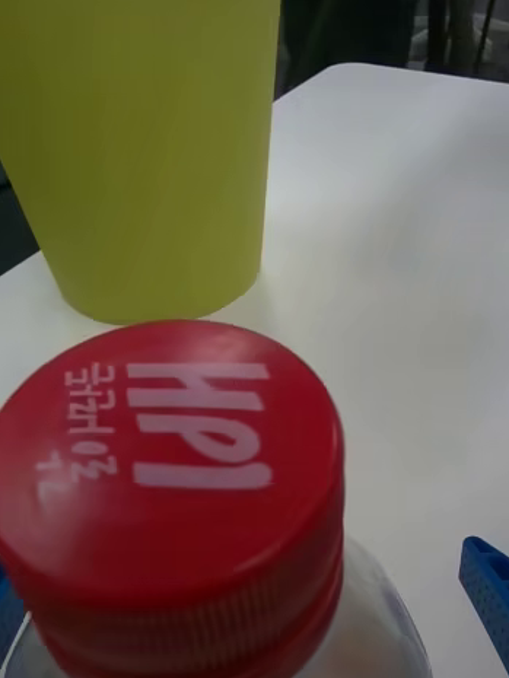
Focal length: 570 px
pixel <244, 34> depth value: 12.0 inches
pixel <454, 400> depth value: 13.3 inches
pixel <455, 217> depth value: 19.8 inches
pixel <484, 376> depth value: 13.9 inches
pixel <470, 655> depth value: 8.9 inches
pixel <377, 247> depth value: 18.5 inches
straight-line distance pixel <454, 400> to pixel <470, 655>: 5.9 inches
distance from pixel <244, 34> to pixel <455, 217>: 10.6 inches
